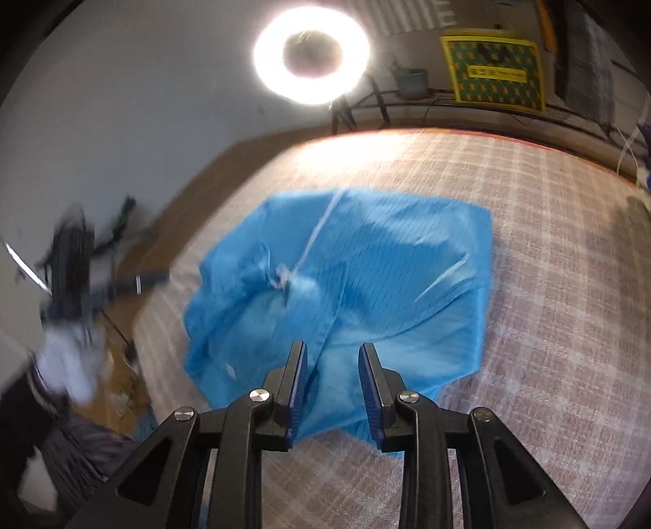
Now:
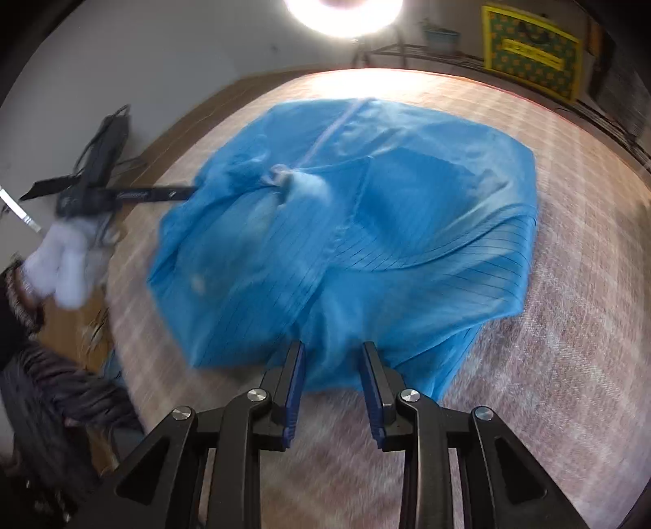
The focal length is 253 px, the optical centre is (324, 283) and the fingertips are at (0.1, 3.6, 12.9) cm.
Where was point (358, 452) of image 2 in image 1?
[356, 485]
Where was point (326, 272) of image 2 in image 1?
[321, 354]
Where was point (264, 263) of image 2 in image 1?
[276, 353]
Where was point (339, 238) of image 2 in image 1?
[328, 329]
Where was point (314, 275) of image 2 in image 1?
[312, 359]
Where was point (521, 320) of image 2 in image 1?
[479, 375]
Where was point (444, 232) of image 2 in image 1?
[413, 305]
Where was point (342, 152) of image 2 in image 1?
[328, 253]
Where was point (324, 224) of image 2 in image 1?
[317, 319]
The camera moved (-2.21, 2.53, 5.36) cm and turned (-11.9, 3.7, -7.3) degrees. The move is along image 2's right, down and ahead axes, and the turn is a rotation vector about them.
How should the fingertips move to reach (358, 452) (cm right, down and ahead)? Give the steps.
Same point in image 1: (356, 485)
Lens distortion: too large to triangulate
Depth by eye ≈ 11.4 cm
Right of the camera ≈ 1.8 cm
Down from the camera ≈ 9.1 cm
Offset = (right, down, depth) - fingertips = (1.8, 9.1, 11.4) - (0.1, 3.6, 12.9) = (1.7, 5.5, -1.5) cm
Between the fingers? no
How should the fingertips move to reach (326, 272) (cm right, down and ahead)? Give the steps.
Same point in image 1: (321, 354)
Lens distortion: too large to triangulate
Depth by eye ≈ 13.8 cm
Right of the camera = (x - centre x) · depth / focal length = (326 - 324) · 13.8 / 253 = 0.1 cm
Down from the camera = (y - centre y) · depth / focal length = (272 - 283) · 13.8 / 253 = -0.6 cm
Offset = (right, down, depth) - fingertips = (0.1, -0.6, 13.8) - (0.1, 3.6, 12.9) = (0.0, -4.2, 0.9) cm
Between the fingers? no
